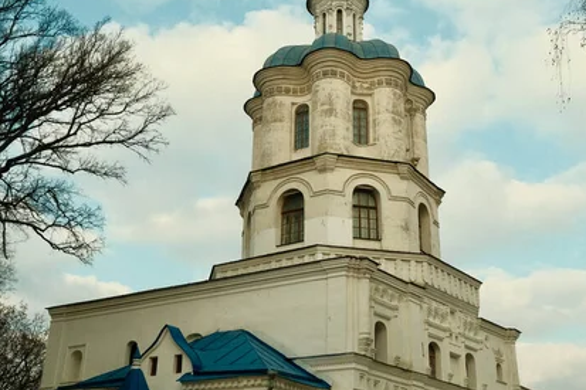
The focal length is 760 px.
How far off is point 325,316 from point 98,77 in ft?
30.3

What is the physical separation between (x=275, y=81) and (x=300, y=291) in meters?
8.71

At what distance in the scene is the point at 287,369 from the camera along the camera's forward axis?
1951 cm

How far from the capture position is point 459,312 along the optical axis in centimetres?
2493

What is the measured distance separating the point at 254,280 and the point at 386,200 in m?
5.08

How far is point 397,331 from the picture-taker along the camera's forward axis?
73.5 feet

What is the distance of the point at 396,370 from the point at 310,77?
10871mm

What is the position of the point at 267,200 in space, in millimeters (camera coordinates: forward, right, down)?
(25306, -838, 185)

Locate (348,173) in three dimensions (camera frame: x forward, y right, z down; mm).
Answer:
(24554, 1797, -691)

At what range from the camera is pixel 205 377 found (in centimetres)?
1932

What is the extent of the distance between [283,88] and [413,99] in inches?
198

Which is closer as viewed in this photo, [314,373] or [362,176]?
[314,373]

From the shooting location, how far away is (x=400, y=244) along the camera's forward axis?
943 inches

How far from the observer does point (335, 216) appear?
2387cm

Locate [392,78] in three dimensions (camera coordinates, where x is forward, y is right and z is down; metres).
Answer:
(26.50, 3.50, -4.10)

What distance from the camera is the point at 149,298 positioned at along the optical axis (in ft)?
81.4

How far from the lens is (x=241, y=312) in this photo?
22.8 meters

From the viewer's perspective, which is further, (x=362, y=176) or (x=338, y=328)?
(x=362, y=176)

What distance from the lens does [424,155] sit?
2762 centimetres

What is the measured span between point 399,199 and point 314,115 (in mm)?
4185

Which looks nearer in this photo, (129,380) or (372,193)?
(129,380)
